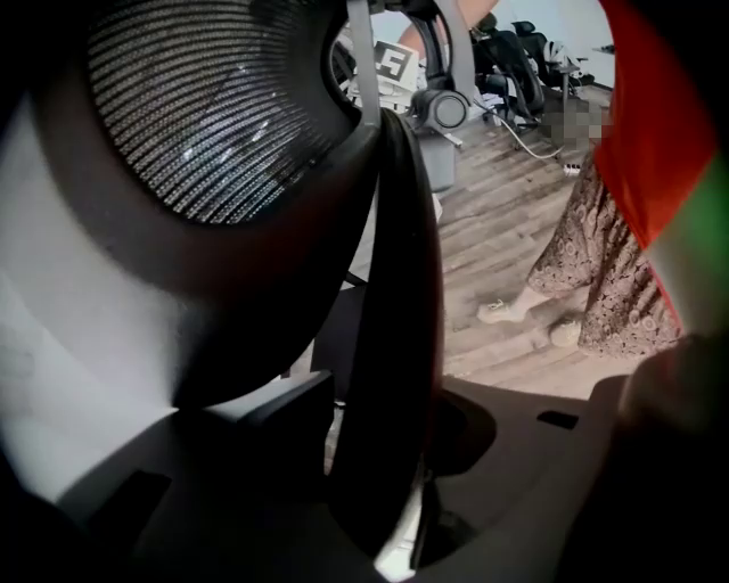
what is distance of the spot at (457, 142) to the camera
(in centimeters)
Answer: About 142.3 centimeters from the camera.
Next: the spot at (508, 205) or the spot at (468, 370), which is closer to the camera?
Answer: The closer one is the spot at (468, 370).
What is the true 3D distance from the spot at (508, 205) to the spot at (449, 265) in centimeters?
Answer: That's roughly 63.1 centimeters.
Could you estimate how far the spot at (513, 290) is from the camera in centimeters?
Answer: It's roughly 75.2 centimeters from the lens.
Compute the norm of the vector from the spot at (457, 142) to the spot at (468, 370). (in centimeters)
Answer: Roughly 222.1 centimeters.
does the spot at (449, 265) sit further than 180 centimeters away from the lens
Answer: No
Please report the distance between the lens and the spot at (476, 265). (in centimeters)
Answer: Somewhere near 92.7 centimeters.
